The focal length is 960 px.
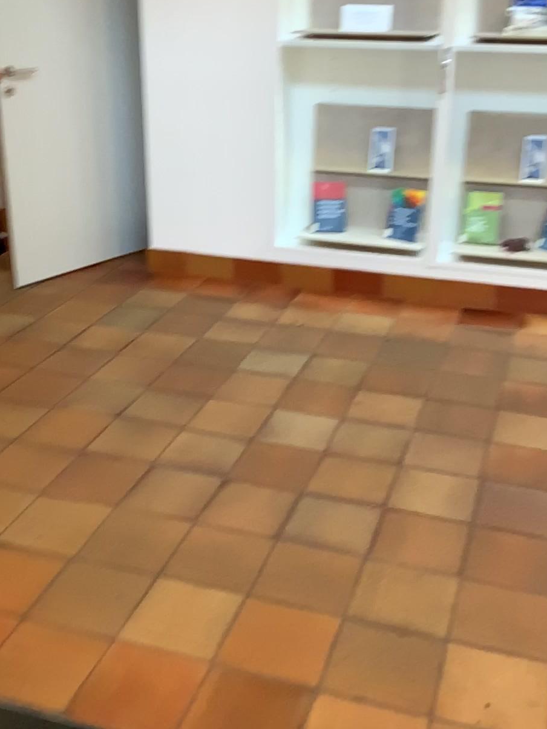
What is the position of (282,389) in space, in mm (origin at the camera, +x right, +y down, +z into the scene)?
(35, 88, 3550)

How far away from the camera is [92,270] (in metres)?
4.69

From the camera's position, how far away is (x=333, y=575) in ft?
8.40

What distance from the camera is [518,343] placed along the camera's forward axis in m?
3.96

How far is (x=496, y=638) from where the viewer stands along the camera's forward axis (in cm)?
236

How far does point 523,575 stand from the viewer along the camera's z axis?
2.58 meters

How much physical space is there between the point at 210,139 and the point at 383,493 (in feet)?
7.32

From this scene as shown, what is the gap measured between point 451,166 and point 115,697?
9.55 ft

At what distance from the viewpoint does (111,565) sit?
8.46 feet

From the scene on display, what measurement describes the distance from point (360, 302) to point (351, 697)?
7.73ft

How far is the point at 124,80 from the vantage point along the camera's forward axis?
4.71 meters

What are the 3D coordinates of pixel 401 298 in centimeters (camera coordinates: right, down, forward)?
(57, -30, 433)

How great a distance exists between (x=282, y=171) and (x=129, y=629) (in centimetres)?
291

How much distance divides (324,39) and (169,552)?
262cm

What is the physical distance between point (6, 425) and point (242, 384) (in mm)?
858

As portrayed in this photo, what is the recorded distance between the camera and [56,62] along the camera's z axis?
435 centimetres

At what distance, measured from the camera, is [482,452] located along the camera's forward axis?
3.16 m

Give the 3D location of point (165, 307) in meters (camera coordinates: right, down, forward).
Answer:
(-0.48, -0.25, 4.25)
